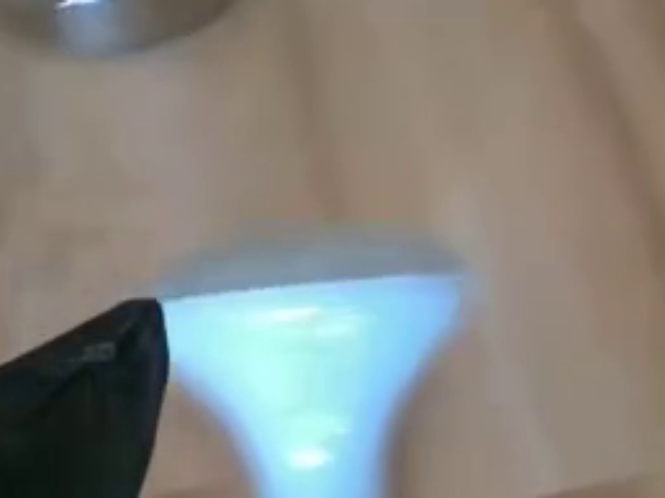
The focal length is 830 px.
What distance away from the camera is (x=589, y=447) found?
0.792ft

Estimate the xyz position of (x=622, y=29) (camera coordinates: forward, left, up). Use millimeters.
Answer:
(328, -118, 89)

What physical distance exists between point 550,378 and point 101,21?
0.674 ft

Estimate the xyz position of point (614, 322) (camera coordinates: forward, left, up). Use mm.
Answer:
(258, -88, -23)

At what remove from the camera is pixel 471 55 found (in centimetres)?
32.6

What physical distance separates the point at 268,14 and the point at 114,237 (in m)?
0.113

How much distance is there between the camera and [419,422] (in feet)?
0.807

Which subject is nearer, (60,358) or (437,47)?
(60,358)

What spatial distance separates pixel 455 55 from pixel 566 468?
0.544 feet

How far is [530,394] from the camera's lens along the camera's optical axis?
0.815ft

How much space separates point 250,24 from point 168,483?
0.182m

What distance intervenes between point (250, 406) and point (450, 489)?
0.063m

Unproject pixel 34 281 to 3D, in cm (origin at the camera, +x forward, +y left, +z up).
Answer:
(28.6, 10.1, -1.1)

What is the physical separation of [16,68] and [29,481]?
28.4 cm

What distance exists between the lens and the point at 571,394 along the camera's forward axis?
24.8 cm

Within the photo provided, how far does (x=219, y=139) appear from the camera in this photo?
310 millimetres

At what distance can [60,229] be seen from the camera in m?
0.295

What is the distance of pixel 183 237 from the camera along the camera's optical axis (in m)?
0.294

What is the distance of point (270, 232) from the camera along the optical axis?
0.954 ft

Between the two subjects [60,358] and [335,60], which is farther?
[335,60]
